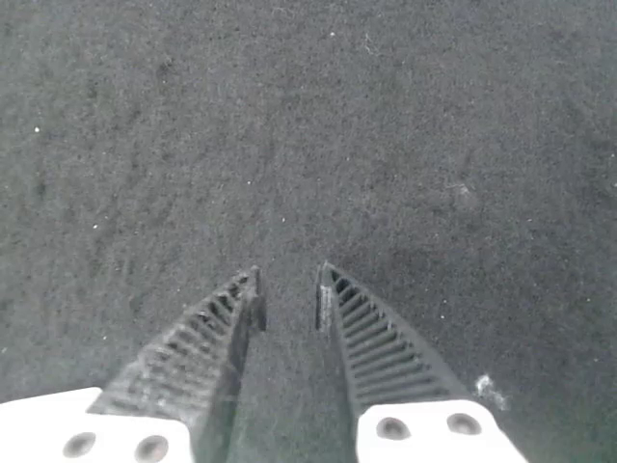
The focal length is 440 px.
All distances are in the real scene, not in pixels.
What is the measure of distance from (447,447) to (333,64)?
0.140 metres

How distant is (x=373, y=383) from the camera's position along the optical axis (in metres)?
0.089

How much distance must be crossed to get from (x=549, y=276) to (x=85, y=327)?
0.165 metres

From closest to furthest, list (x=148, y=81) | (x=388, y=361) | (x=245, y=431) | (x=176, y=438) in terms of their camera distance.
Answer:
(x=176, y=438), (x=388, y=361), (x=245, y=431), (x=148, y=81)

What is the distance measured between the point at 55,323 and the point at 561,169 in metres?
0.191

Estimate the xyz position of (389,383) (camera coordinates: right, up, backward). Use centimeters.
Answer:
(1.7, -3.2, -8.8)

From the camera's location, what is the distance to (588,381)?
14.8 cm

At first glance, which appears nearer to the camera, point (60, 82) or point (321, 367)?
point (321, 367)

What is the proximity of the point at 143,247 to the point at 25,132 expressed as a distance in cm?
6.6

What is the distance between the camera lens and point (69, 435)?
0.072 meters

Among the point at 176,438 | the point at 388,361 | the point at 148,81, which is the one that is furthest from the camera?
the point at 148,81

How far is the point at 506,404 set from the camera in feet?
0.485

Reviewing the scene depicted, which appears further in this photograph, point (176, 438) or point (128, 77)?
point (128, 77)

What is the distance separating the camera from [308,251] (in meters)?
0.159

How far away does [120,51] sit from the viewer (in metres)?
0.175

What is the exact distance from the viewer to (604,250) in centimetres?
15.5

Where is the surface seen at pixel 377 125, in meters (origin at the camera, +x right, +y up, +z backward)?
(0.028, 0.037, -0.166)

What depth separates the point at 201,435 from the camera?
7.7 cm

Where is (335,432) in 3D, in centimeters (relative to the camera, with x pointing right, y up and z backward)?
(1.1, -7.0, -14.8)

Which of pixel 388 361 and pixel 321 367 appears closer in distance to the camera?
pixel 388 361

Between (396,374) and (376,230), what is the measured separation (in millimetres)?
75

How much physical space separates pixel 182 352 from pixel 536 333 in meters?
0.121

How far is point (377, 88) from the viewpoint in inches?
6.62
